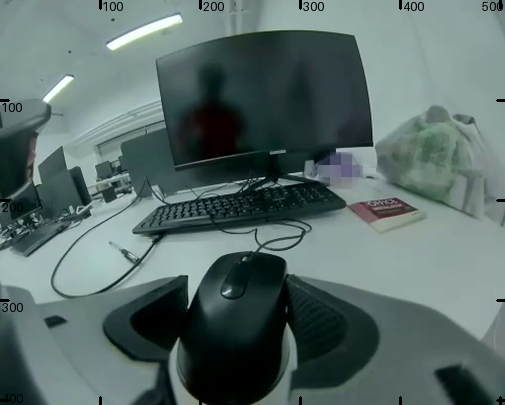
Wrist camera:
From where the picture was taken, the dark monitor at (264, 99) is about 35.9 cm away.
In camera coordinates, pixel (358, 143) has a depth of 40.0 cm.
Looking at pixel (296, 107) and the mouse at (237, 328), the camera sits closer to the mouse at (237, 328).
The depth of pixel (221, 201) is 33.6 cm.
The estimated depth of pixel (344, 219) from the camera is 26.3 cm.
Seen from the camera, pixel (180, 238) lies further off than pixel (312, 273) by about 9.8 cm.
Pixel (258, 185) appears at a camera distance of 46.7 cm.
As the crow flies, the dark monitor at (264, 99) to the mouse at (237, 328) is 45.1 cm.
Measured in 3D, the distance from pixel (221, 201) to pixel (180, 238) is 12.0 cm.
